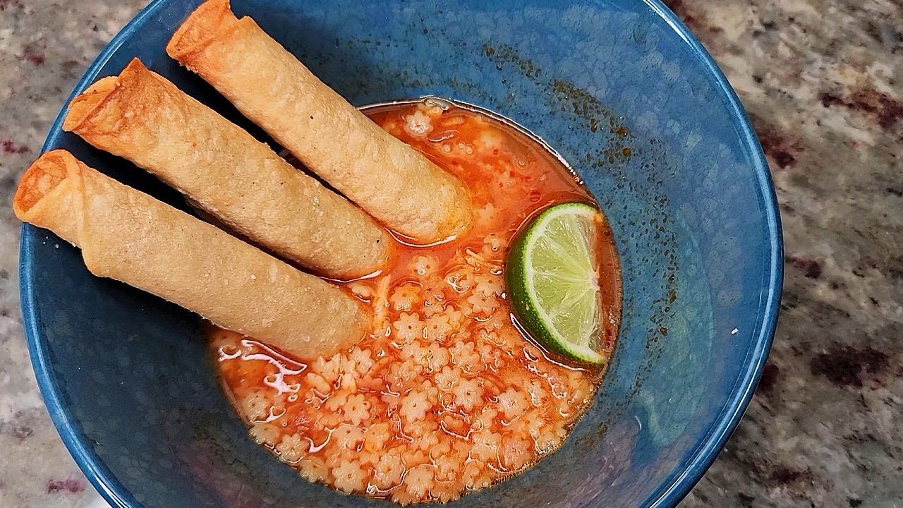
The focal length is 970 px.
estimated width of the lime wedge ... 0.026m
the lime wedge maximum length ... 0.044m
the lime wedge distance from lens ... 0.282m
